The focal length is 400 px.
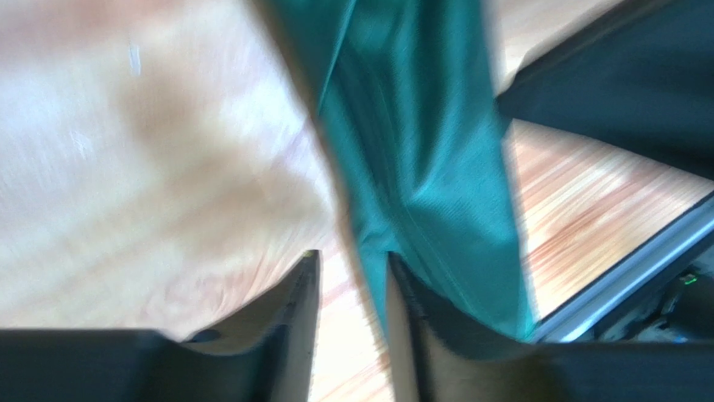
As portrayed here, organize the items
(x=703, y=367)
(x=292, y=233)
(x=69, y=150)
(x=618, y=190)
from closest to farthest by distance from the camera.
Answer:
1. (x=703, y=367)
2. (x=69, y=150)
3. (x=292, y=233)
4. (x=618, y=190)

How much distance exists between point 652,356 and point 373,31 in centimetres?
14.6

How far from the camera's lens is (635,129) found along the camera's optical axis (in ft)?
0.36

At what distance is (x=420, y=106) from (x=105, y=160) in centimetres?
12.0

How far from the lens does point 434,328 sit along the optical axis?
78 mm

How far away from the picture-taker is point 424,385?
0.06m

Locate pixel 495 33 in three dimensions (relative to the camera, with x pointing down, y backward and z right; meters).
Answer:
(-0.076, -0.182, 0.063)

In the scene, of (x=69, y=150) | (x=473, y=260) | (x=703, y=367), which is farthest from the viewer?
(x=473, y=260)

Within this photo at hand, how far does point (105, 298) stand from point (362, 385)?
144 mm

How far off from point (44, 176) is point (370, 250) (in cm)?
12.9

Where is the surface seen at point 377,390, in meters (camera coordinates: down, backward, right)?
(0.113, -0.232, 0.012)

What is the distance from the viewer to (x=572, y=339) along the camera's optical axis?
0.32 m

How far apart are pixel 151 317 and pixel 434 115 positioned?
14.4cm

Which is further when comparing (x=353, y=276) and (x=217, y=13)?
(x=353, y=276)

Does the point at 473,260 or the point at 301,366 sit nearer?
the point at 301,366

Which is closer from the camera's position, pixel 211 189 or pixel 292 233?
pixel 211 189

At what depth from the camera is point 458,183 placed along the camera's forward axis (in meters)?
0.19

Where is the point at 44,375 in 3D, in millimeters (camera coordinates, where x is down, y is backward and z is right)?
(14, -30, -24)

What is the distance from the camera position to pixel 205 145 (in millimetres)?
141

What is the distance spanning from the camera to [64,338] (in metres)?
0.03

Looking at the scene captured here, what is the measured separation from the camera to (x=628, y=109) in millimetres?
107

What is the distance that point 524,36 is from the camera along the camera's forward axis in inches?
7.45

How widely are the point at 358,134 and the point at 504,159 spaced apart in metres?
0.09
